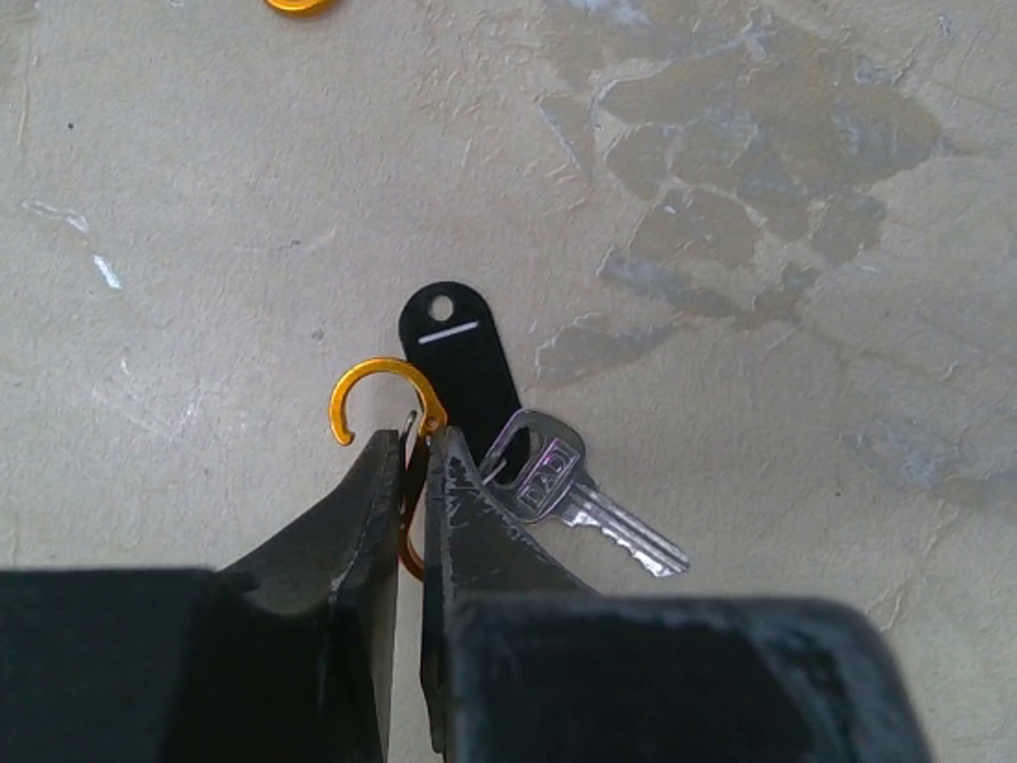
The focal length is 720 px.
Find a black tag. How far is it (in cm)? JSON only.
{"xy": [460, 349], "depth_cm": 16.9}
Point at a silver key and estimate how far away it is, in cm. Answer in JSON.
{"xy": [577, 499], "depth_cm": 16.6}
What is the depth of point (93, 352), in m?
0.170
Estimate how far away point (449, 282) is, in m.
0.170
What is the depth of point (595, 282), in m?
0.172
